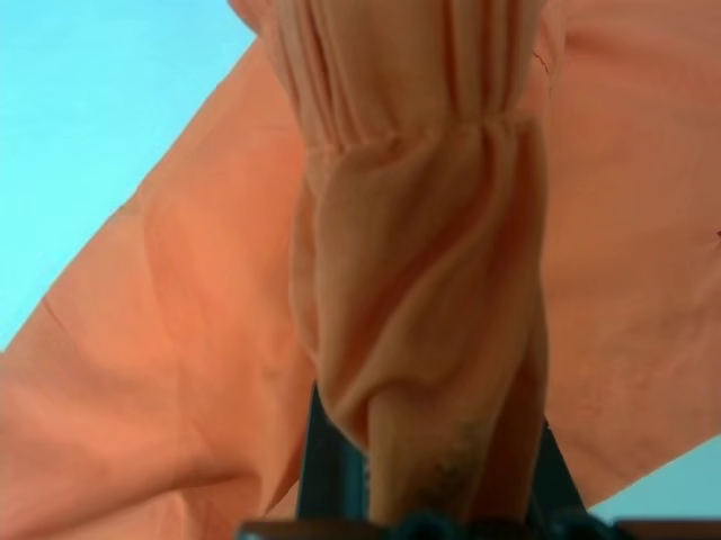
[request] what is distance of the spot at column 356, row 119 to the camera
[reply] Approximately 6.7cm.
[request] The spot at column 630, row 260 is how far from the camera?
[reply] I'd say 12.2cm.
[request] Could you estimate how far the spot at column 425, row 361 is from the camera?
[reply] Looks like 6.9cm.
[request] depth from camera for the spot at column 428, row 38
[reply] Around 6.2cm.
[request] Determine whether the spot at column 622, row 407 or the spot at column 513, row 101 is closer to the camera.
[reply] The spot at column 513, row 101 is closer to the camera.
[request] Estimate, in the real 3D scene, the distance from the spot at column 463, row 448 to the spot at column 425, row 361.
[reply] ~1.4cm
